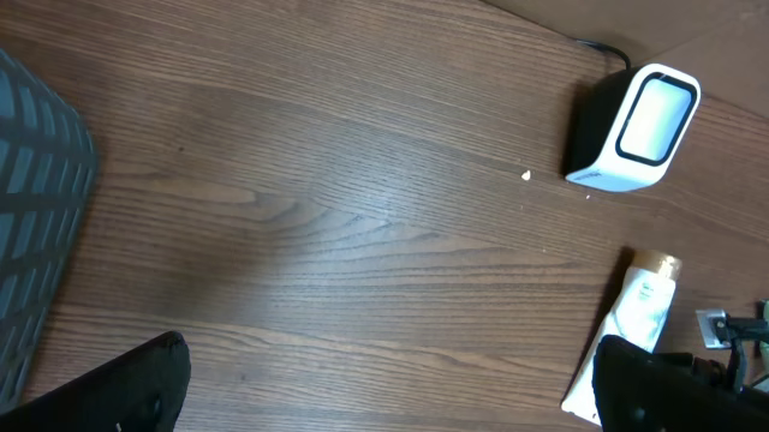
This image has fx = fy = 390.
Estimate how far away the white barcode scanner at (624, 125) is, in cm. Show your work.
Real span ≈ 10.3 cm
Edge pixels: (584, 106), (676, 150)
Span in the image = √((676 - 584)² + (150 - 106)²) = 102 px
Depth = focal length × real span / span in the image = 390 × 10.3 / 102 = 39.4 cm
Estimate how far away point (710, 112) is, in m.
0.517
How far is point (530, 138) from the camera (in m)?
0.439
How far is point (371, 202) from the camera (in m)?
0.389
